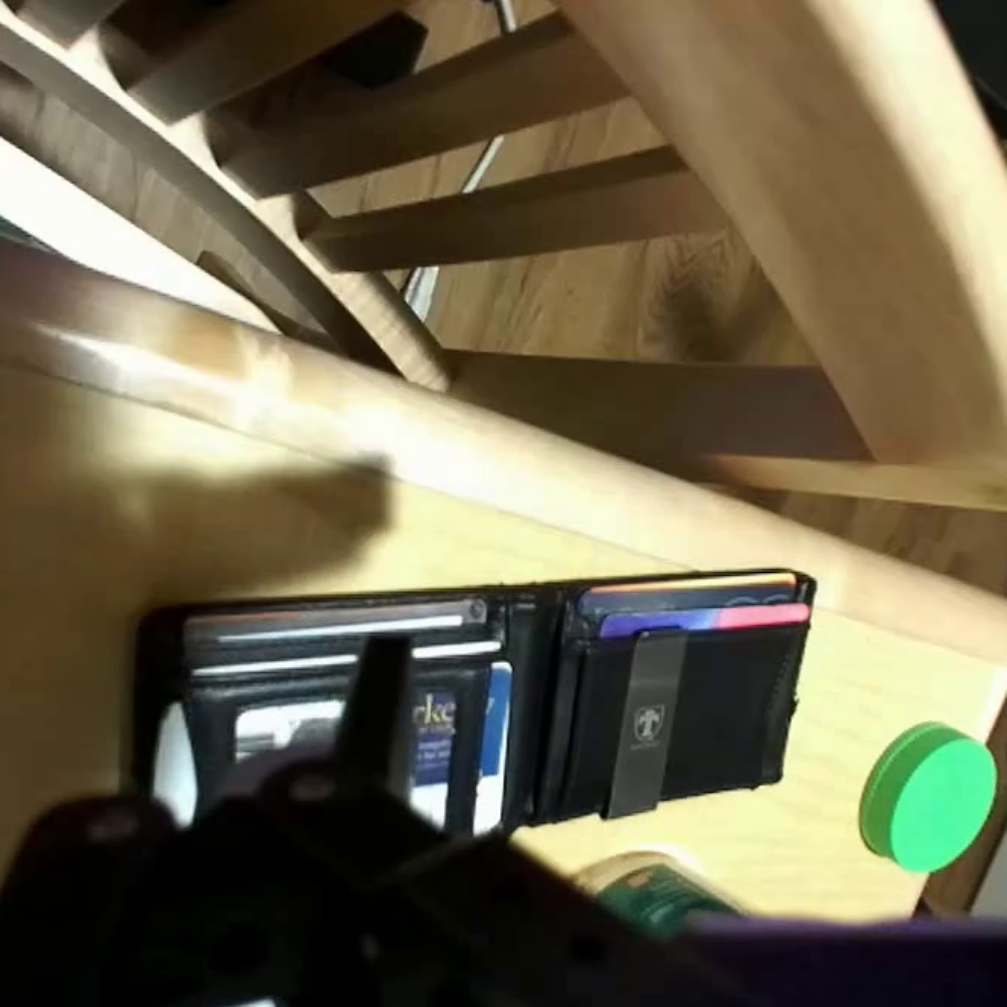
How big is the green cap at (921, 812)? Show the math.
Physical size ≈ 6.2 cm
Edge pixels: (898, 865), (958, 729)
Size in pixels = √((958 − 898)² + (865 − 729)²) = 149 px
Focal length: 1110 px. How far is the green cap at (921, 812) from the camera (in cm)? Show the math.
Distance = focal length × physical size ÷ size in pixels = 1110 × 6.2 ÷ 149 = 46.2 cm
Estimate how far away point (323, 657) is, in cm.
30.3
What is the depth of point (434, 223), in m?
0.406
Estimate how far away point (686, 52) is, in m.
0.237
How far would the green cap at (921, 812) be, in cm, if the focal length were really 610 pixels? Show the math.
Distance = focal length × physical size ÷ size in pixels = 610 × 6.2 ÷ 149 = 25.4 cm
